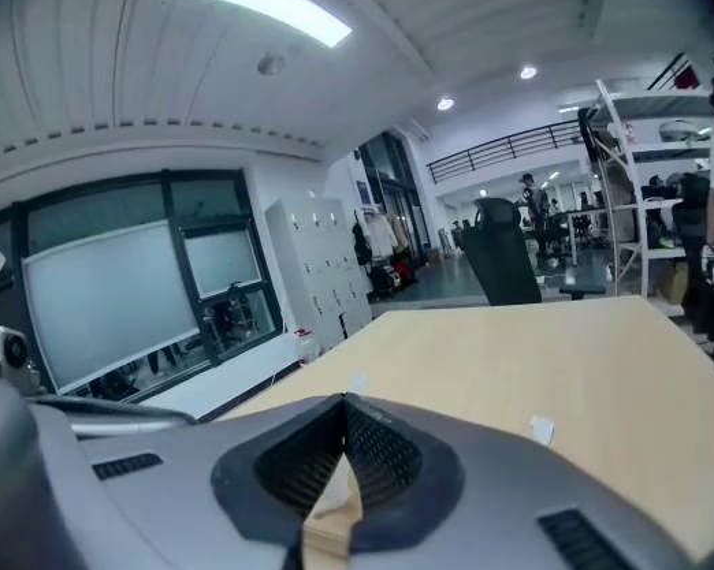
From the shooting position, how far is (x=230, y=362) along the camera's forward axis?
193.9 cm

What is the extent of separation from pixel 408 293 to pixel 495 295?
246.3cm

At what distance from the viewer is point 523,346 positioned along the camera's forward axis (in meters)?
0.402

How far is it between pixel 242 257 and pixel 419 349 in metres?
2.346

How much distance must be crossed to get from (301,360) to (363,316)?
0.969m

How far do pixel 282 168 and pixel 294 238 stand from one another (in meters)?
1.205

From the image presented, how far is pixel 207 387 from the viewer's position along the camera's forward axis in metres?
1.563

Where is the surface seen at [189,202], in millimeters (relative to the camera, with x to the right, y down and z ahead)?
(-1848, -937, 1836)

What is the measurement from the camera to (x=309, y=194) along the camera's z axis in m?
2.218

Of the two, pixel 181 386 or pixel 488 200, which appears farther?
pixel 181 386

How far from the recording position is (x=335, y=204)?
8.031 ft

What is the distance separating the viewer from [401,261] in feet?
12.765

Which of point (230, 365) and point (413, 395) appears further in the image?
point (230, 365)

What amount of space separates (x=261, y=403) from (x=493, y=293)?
0.949m

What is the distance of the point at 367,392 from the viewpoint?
421 millimetres

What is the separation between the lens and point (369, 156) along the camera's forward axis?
4.435 meters

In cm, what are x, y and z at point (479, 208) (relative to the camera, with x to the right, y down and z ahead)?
(53.7, -33.7, 81.9)

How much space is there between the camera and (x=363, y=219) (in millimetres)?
3156

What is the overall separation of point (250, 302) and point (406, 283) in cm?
269.9

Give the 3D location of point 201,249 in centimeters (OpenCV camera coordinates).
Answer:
(-166.8, -39.9, 190.1)

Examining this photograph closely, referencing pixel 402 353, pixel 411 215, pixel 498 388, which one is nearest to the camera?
pixel 498 388

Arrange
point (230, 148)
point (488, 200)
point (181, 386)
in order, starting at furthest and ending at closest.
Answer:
1. point (230, 148)
2. point (181, 386)
3. point (488, 200)

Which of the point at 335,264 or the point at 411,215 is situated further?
the point at 411,215
